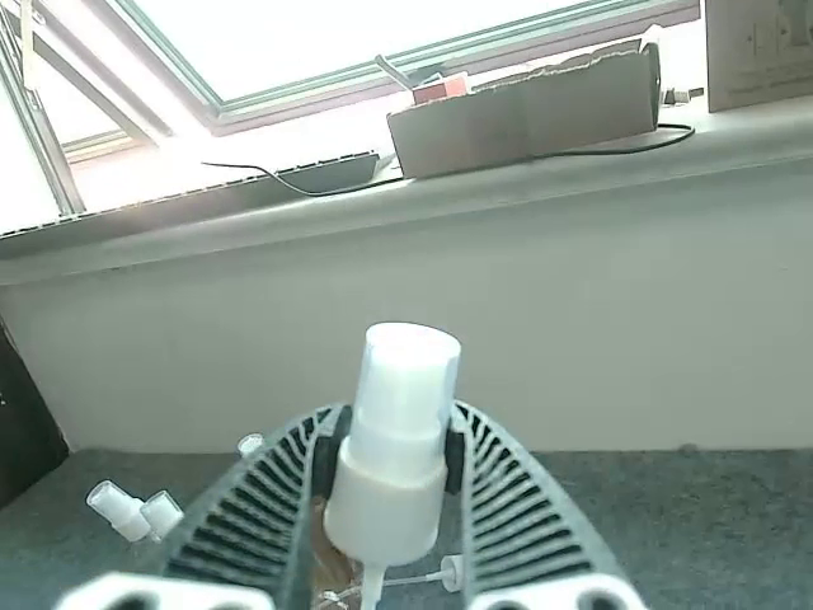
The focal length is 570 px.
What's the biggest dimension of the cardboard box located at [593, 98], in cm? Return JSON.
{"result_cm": 18.0}
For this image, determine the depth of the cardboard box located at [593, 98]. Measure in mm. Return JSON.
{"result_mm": 355}
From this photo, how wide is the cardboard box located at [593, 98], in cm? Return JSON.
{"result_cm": 5.2}
